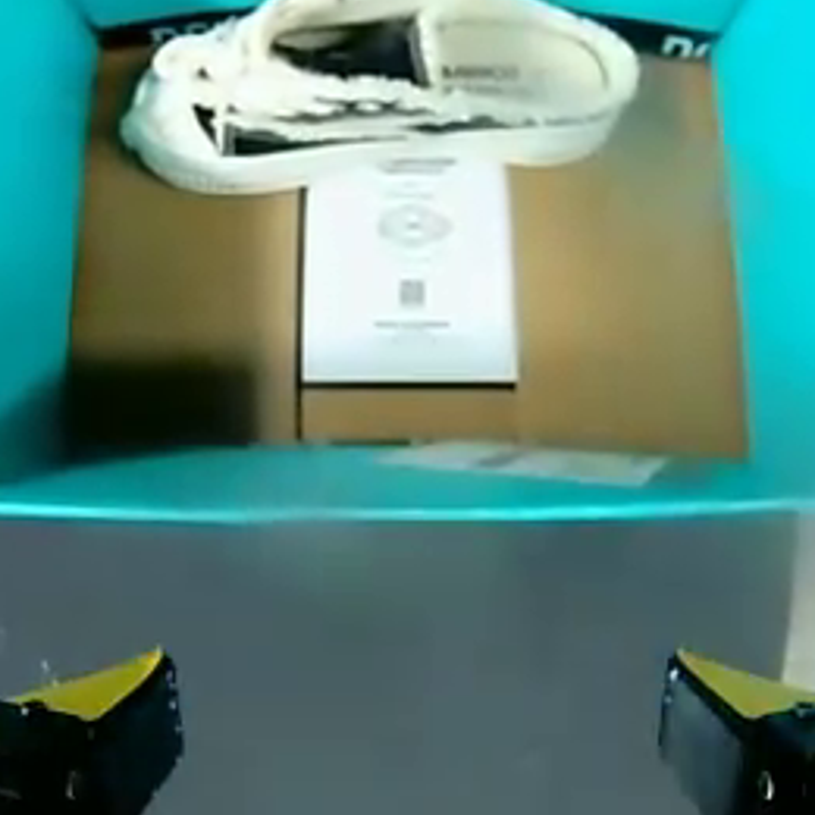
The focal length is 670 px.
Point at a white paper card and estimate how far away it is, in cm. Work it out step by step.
Position in the image: (409, 271)
Endpoints: (305, 275), (512, 275)
Size in pixels = 512 - 305 = 207 px
Physical size ≈ 11.1 cm
Distance from the camera = focal length × physical size / size in pixels = 670 × 11.1 / 207 = 35.9 cm
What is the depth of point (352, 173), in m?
0.344
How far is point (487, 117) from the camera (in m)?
0.273
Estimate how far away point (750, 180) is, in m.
0.317
